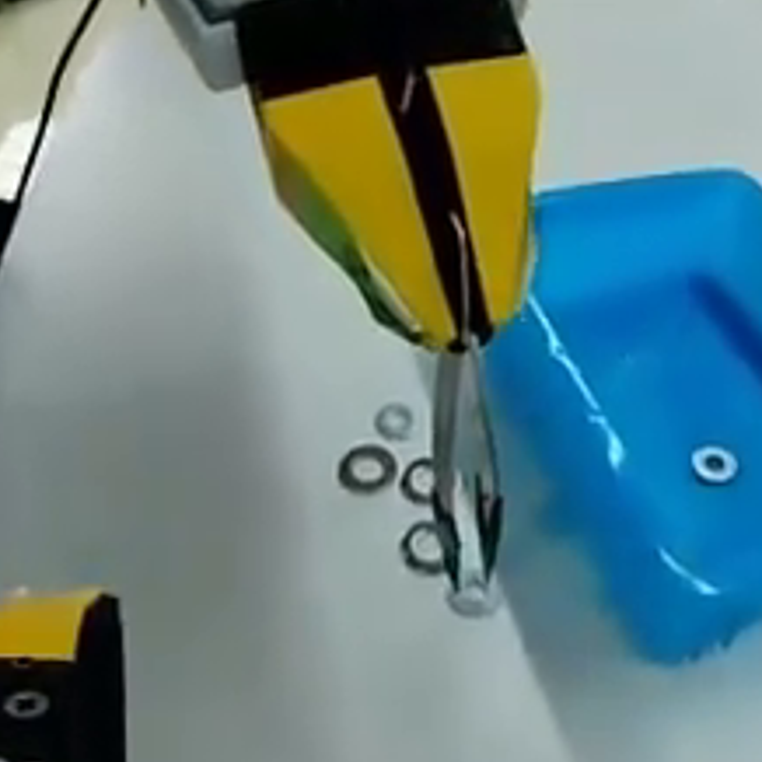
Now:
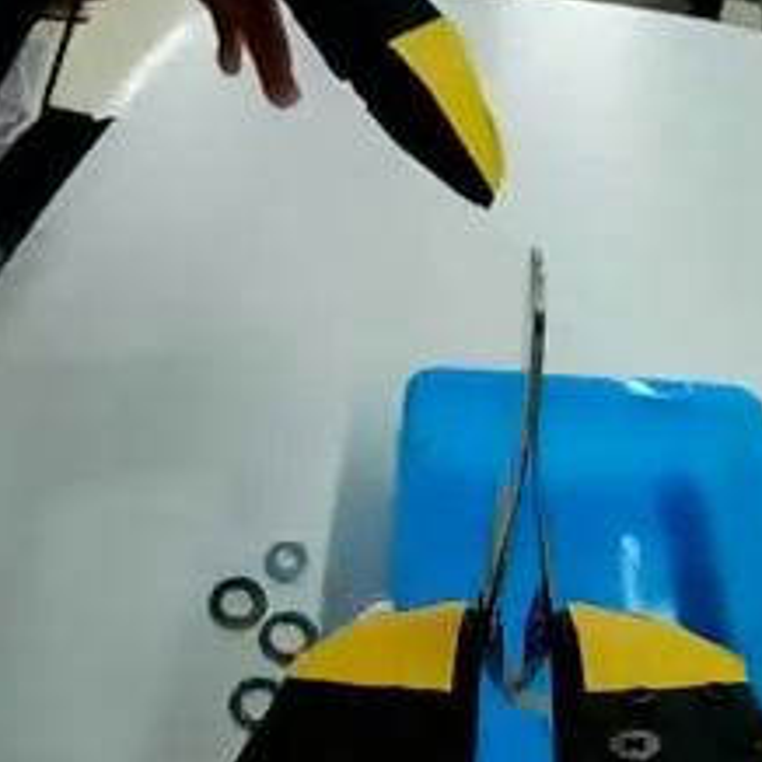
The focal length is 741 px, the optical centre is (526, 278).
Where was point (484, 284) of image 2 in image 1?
hidden
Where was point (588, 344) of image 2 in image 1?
hidden
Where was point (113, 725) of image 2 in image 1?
[289, 625]
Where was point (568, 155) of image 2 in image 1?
hidden
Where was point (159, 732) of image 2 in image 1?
[339, 612]
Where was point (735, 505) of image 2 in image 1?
[755, 263]
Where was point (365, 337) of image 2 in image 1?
hidden
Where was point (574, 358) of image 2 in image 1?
hidden
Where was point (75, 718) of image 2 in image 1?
[244, 636]
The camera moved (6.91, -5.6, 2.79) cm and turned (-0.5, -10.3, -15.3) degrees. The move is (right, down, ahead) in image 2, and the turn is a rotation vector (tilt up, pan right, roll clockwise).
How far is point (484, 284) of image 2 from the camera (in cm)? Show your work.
Same point in image 1: hidden, so can't triangulate
Depth: about 35.9 cm
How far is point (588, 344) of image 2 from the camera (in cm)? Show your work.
Same point in image 1: hidden, so can't triangulate
Depth: about 33.7 cm
